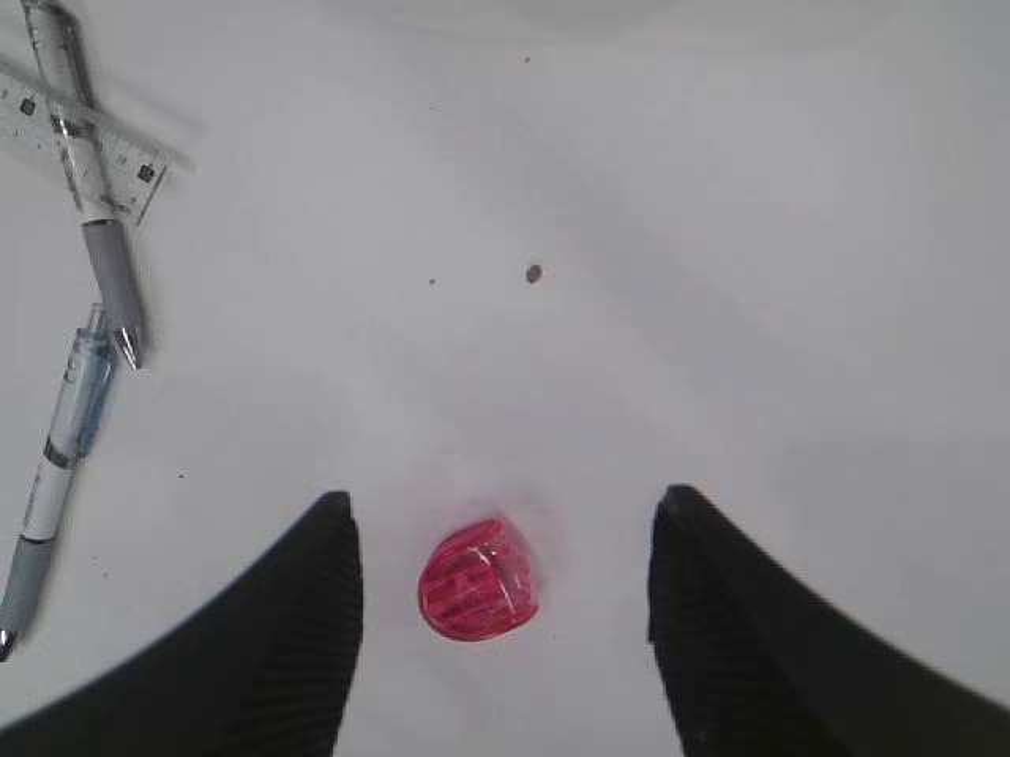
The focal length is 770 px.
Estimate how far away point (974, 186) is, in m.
0.261
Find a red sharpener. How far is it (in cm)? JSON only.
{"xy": [478, 581], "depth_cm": 27.8}
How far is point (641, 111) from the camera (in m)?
0.270
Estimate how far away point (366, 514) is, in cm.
29.6
